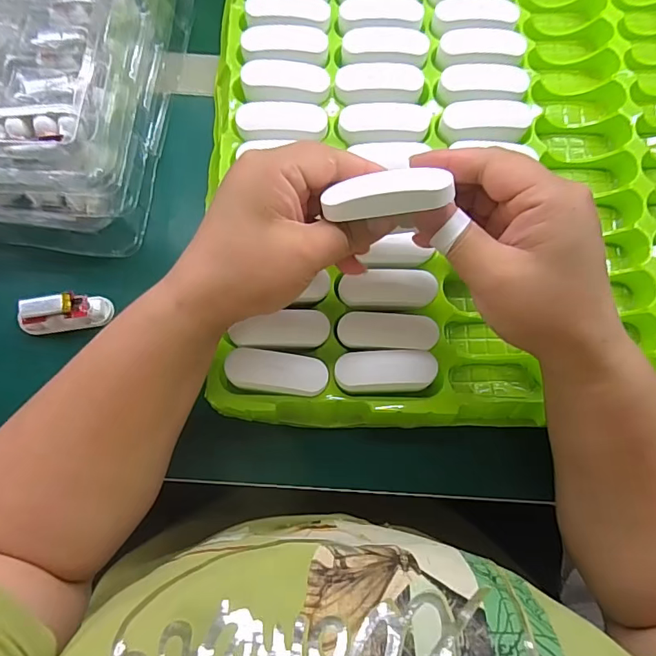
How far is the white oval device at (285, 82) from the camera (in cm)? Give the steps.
Edge pixels: (240, 79), (330, 84)
Real size ~ 6.7 cm
Size in the image = sqrt((330 - 240)**2 + (84 - 79)**2) = 90 px
Focal length ~ 470 px
Distance from the camera = focal length * real size / size in the image = 470 * 6.7 / 90 = 35.0 cm
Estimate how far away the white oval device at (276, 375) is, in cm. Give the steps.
Edge pixels: (224, 365), (328, 380)
Real size ~ 6.9 cm
Size in the image = sqrt((328 - 224)**2 + (380 - 365)**2) = 105 px
Distance from the camera = focal length * real size / size in the image = 470 * 6.9 / 105 = 30.9 cm
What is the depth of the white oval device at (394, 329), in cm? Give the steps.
Edge pixels: (336, 329), (439, 334)
Real size ~ 6.9 cm
Size in the image = sqrt((439 - 336)**2 + (334 - 329)**2) = 103 px
Distance from the camera = focal length * real size / size in the image = 470 * 6.9 / 103 = 31.5 cm
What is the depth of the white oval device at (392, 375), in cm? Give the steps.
Edge pixels: (334, 372), (438, 372)
Real size ~ 6.8 cm
Size in the image = 438 - 334 = 104 px
Distance from the camera = focal length * real size / size in the image = 470 * 6.8 / 104 = 30.7 cm
